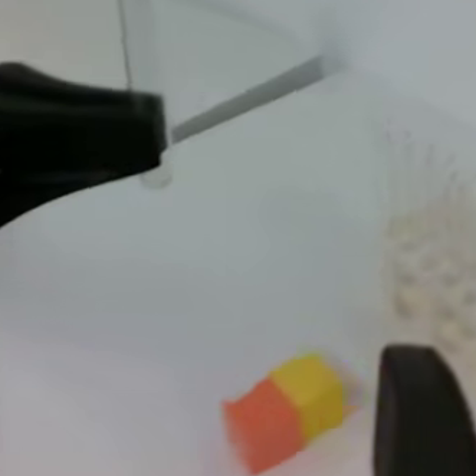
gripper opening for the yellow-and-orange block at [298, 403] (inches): 1.7
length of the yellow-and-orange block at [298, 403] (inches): 2.8
